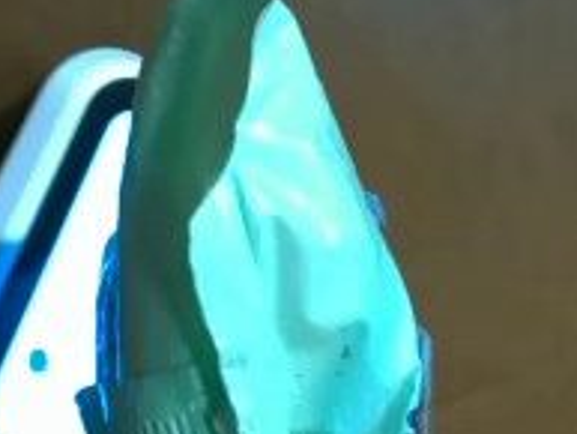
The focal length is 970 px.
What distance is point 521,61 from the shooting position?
245mm

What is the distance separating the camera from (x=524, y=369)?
0.999 ft

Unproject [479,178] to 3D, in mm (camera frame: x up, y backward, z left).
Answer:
(10, -267, -51)

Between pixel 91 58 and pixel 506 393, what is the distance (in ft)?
0.620

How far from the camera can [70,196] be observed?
0.547 feet

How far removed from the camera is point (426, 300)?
0.293 meters

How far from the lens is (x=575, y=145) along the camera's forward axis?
25.7cm

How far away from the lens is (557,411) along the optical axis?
0.312 meters

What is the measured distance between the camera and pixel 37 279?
6.21 inches

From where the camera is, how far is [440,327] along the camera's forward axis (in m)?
0.299

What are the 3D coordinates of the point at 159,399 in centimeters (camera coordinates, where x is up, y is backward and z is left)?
(-1.6, -8.3, 1.1)

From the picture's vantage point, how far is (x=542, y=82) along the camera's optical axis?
248 mm

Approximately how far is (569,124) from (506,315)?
0.217 feet

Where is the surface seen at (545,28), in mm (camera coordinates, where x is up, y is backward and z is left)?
(45, -239, -61)
